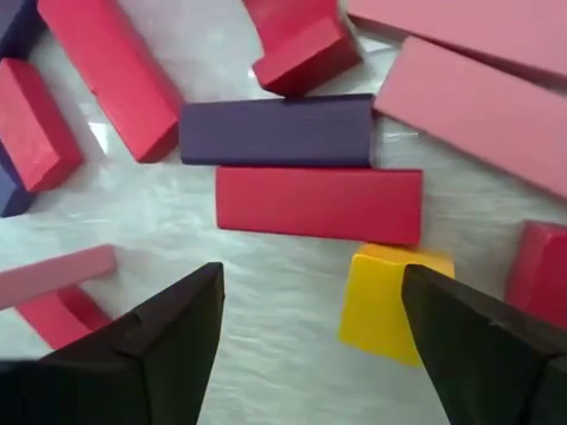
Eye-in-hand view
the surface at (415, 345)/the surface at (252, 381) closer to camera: the surface at (415, 345)
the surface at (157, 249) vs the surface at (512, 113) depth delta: 7.8 centimeters
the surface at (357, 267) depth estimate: 11.7 centimeters
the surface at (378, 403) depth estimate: 15.3 centimeters
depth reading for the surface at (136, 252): 19.3 centimeters
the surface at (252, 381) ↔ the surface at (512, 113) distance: 14.9 centimeters
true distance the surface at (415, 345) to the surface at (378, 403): 6.6 centimeters
